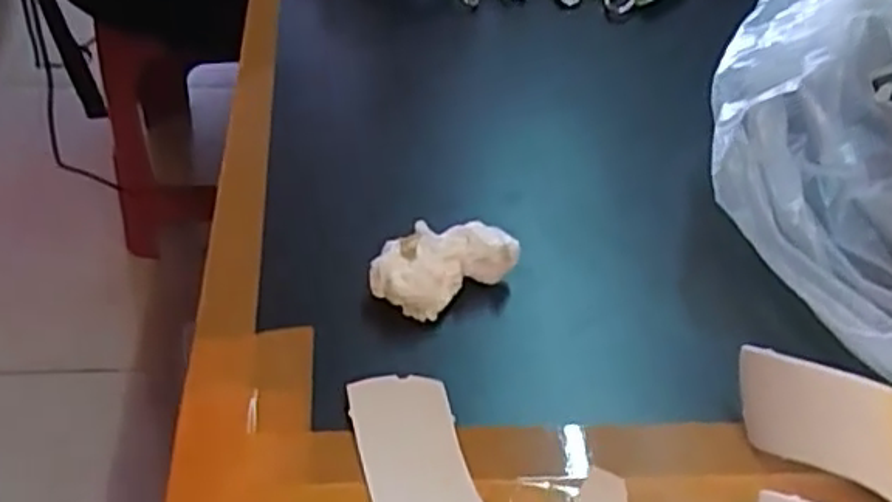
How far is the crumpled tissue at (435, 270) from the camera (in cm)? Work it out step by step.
Edges: (377, 298), (497, 226)
Real size ≈ 5.9 cm
Size in pixels = √((497 - 377)² + (298 - 226)²) = 140 px
Focal length ≈ 870 px
Depth = focal length × real size / size in pixels = 870 × 5.9 / 140 = 36.7 cm
